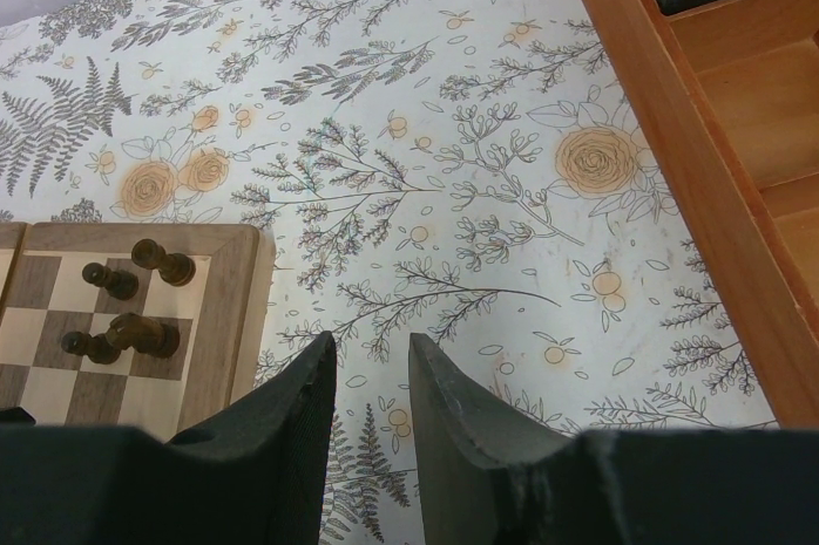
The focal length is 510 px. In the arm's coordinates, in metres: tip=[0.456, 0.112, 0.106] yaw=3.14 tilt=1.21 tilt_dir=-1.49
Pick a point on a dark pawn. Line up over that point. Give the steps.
Dark pawn: pixel (175, 266)
Going straight down, the gripper lands at: (423, 387)
Error right in the image ≈ -0.115 m
Error up in the image ≈ 0.058 m
Image right, in the arm's axes = (cos(yaw), sin(yaw)) = (cos(3.14), sin(3.14)) = (-1.000, 0.002)
Image up, in the arm's axes = (-sin(yaw), cos(yaw)) = (-0.002, -1.000)
Move = error right × image right + error up × image up = -0.115 × (-1.000, 0.002) + 0.058 × (-0.002, -1.000) = (0.115, -0.058) m
Target = tip + move = (0.456, 0.112) + (0.115, -0.058) = (0.571, 0.054) m
Length of the move = √(0.115² + (-0.058)²) = 0.129 m
Lined up to begin with (within 0.02 m)? 0.129 ≥ 0.02, so no
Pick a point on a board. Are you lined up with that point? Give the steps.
Board: pixel (154, 394)
Going straight down, the gripper lands at: (423, 387)
Error right in the image ≈ -0.128 m
Error up in the image ≈ -0.002 m
Image right, in the arm's axes = (cos(yaw), sin(yaw)) = (cos(3.14), sin(3.14)) = (-1.000, 0.002)
Image up, in the arm's axes = (-sin(yaw), cos(yaw)) = (-0.002, -1.000)
Move = error right × image right + error up × image up = -0.128 × (-1.000, 0.002) + (-0.002) × (-0.002, -1.000) = (0.128, 0.002) m
Target = tip + move = (0.456, 0.112) + (0.128, 0.002) = (0.584, 0.114) m
Length of the move = √(0.128² + 0.002²) = 0.128 m
Lined up (within 0.02 m)? 0.128 ≥ 0.02, so no
